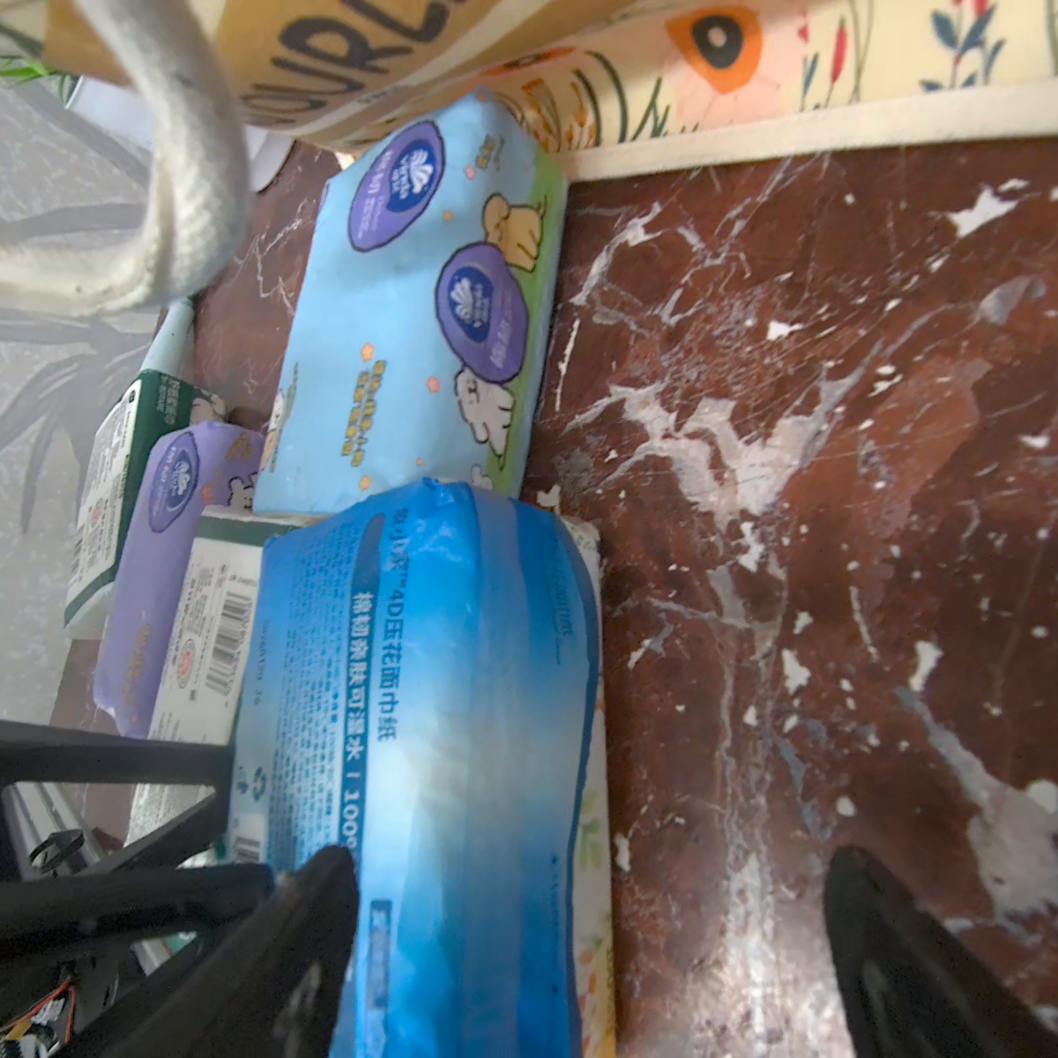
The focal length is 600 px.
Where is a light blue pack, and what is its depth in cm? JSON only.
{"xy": [407, 394], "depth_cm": 17.7}
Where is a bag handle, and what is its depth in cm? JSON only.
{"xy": [55, 280], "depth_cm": 12.7}
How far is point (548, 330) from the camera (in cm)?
22.7
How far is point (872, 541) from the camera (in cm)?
14.1
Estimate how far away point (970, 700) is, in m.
0.123
